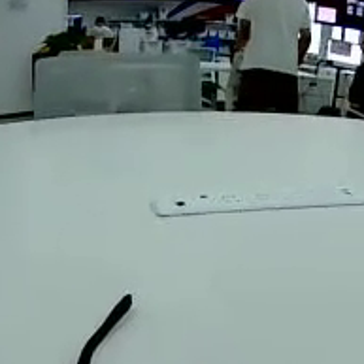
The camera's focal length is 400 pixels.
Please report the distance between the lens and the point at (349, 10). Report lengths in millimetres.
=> 3504
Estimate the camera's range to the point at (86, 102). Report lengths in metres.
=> 1.009
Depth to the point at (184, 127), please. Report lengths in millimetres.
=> 870
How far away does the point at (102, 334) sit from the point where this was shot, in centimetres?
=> 24.1
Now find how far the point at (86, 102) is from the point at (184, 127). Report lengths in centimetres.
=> 30.3
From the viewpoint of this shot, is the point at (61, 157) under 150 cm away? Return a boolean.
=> True
